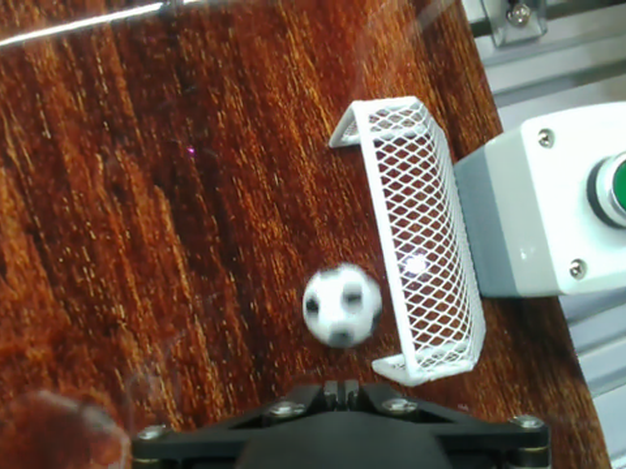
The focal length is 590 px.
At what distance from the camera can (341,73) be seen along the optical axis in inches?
11.58

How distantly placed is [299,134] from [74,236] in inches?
4.38

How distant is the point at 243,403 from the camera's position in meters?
0.269

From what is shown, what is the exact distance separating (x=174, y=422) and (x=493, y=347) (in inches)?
6.15

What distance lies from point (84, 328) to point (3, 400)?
0.042 metres

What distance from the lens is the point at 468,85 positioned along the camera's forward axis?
0.304 metres

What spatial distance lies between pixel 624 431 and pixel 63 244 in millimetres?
291

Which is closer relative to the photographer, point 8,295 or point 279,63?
point 8,295

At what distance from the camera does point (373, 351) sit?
28.2 centimetres

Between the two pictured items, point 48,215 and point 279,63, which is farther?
point 279,63

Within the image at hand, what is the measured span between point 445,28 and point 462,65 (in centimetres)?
2.2

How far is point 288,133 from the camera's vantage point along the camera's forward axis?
0.287 metres

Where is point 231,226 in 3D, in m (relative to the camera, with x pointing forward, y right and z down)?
(0.278, -0.038, -0.004)

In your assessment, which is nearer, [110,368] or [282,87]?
[110,368]

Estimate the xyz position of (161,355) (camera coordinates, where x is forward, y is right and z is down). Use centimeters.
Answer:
(26.8, -6.7, 5.3)

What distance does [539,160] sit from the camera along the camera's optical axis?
226 mm

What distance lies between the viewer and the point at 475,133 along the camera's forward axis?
0.302 m

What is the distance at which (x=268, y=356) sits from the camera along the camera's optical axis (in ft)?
0.900

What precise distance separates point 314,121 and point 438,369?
13.5cm

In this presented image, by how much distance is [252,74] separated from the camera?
0.941 feet

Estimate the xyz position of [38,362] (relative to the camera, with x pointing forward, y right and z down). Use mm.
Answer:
(260, -116, 54)
